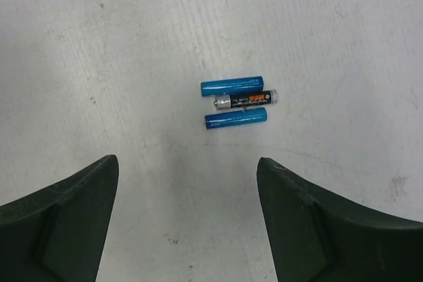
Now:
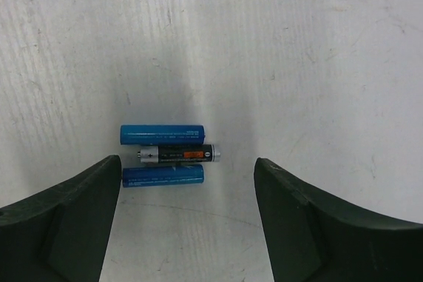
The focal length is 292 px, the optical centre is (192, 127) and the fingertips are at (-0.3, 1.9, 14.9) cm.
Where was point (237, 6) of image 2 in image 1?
out of view
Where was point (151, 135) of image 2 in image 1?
[224, 86]
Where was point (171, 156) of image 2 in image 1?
[240, 100]
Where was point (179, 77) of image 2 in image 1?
[238, 43]
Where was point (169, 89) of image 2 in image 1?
[233, 52]
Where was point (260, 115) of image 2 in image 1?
[306, 64]
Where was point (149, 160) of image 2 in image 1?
[224, 105]
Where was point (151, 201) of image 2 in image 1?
[227, 139]
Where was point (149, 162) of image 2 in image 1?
[223, 107]
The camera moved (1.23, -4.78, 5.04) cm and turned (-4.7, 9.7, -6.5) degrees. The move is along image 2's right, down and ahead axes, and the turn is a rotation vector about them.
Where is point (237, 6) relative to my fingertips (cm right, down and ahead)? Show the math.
Match in image 1: out of view, so can't triangulate
Estimated depth ≈ 14.9 cm
Right of the camera = (x - centre x) · depth / focal length = (237 - 192) · 14.9 / 292 = 2.3 cm
Down from the camera = (y - centre y) · depth / focal length = (6 - 127) · 14.9 / 292 = -6.2 cm
Offset = (right, down, depth) - fingertips = (2.3, -6.2, 14.9) - (-0.3, 1.9, 14.9) = (2.6, -8.1, 0.0) cm
Between the fingers? no
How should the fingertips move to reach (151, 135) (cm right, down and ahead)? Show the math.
Match in image 1: (224, 86)
Lens distortion: small
Without the rotation = (224, 86) rotated by (4.7, -9.7, 6.5) degrees = (180, 63)
Shift in y = 63 - 135 = -72 px
Pixels from centre = 63 - 127 = -64 px
Depth = (focal length · move down - pixels from centre · move ahead) / shift = (292 · (-4.78) - (-64) · 5.04) / (-72) = (-1395.76 - (-322.56)) / (-72) = -1073.2 / (-72) = 14.9 cm
Right of the camera = (x - centre x) · depth / focal length = (151 - 192) · 14.9 / 292 = -2.1 cm
Down from the camera = (y - centre y) · depth / focal length = (135 - 127) · 14.9 / 292 = 0.4 cm
Offset = (right, down, depth) - fingertips = (-2.1, 0.4, 14.9) - (-0.3, 1.9, 14.9) = (-1.8, -1.5, 0.0) cm
Between the fingers? maybe
